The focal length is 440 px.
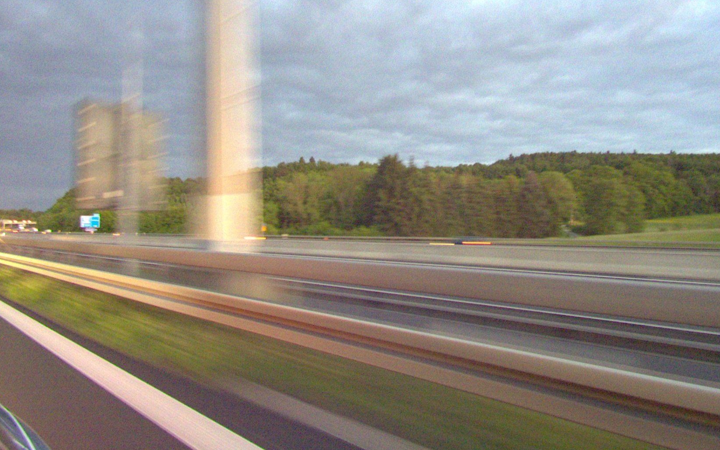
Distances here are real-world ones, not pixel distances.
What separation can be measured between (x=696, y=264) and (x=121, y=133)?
17787 millimetres

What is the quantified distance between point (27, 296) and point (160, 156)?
165 inches

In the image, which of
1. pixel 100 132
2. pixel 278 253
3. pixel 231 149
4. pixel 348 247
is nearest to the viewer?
pixel 231 149

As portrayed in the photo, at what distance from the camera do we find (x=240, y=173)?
768 cm

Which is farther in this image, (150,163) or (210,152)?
(150,163)

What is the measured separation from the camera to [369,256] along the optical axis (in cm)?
2427

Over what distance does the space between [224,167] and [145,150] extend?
4.96 metres

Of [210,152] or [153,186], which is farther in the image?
[153,186]

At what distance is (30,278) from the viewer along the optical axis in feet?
37.1

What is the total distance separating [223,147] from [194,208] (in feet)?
4.07

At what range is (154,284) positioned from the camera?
12.4 metres

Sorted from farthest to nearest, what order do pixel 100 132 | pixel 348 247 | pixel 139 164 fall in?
1. pixel 348 247
2. pixel 139 164
3. pixel 100 132

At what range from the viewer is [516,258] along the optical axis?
18642 mm

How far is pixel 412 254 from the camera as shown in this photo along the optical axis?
73.6ft

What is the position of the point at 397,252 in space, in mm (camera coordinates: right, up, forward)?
(1995, -1427, 23089)

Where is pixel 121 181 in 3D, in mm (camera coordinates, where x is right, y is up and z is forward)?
(-5786, 1044, 10809)

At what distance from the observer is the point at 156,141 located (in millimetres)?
11408

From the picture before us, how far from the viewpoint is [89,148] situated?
33.7 feet

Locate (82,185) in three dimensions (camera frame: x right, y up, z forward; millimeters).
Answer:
(-6326, 869, 10197)

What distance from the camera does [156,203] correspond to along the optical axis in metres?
11.4

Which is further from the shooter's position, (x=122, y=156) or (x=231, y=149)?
(x=122, y=156)

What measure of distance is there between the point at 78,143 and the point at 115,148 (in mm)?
736

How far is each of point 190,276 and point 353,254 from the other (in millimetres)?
14148
